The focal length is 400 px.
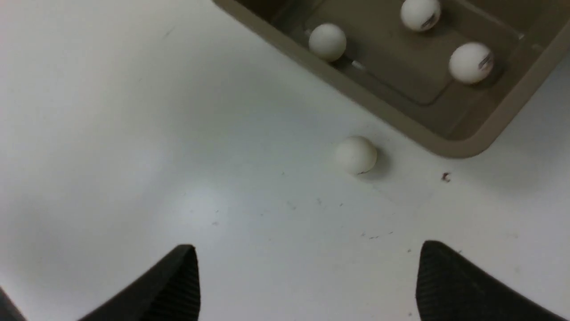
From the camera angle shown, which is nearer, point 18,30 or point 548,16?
point 548,16

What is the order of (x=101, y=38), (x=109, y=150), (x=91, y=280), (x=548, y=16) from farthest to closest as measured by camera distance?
1. (x=101, y=38)
2. (x=109, y=150)
3. (x=91, y=280)
4. (x=548, y=16)

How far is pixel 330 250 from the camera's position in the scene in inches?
15.73

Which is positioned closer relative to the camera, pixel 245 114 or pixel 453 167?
pixel 453 167

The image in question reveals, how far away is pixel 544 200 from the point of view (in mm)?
384

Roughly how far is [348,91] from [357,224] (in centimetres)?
13.6

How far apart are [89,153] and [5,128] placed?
0.401 feet

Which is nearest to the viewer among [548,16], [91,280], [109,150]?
[548,16]

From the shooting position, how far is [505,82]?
0.41m

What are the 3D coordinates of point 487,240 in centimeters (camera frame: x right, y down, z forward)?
(18.2, 6.8, 38.1)

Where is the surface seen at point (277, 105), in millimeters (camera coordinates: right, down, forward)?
(-18, -69, 451)

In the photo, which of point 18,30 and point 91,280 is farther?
point 18,30

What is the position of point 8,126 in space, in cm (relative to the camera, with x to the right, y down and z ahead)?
(-34.6, -5.0, 49.2)

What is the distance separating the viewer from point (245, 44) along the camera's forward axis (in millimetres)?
478

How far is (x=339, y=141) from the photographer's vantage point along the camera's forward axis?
429mm

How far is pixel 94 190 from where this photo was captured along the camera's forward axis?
454 mm

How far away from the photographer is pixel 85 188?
0.46 meters

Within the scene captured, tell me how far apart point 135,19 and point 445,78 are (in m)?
0.38

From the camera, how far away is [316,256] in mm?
400

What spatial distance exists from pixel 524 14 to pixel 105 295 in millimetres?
520

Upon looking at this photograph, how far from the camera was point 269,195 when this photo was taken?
1.390ft

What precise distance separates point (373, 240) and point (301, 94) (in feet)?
0.58

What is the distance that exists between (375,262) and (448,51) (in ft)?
0.79
